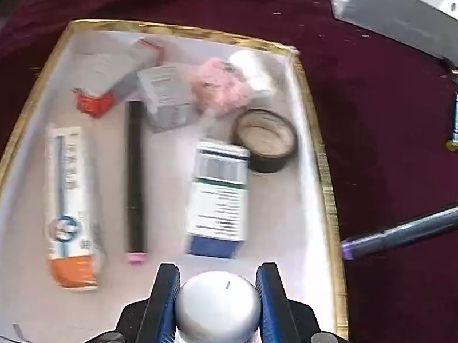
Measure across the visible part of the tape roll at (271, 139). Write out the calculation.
Real span ≈ 6.1 cm
Opposite edges: (246, 110), (284, 166)
Span in pixels = √((284 − 246)² + (166 − 110)²) = 68 px
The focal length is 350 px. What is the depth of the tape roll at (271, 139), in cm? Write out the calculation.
Distance from the camera = focal length × real span ÷ span in pixels = 350 × 6.1 ÷ 68 = 31.4 cm
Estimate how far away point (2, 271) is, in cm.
21.1
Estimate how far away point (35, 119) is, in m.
0.264
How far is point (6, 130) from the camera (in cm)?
26.7
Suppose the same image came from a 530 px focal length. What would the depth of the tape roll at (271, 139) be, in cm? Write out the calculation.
Distance from the camera = focal length × real span ÷ span in pixels = 530 × 6.1 ÷ 68 = 47.5 cm
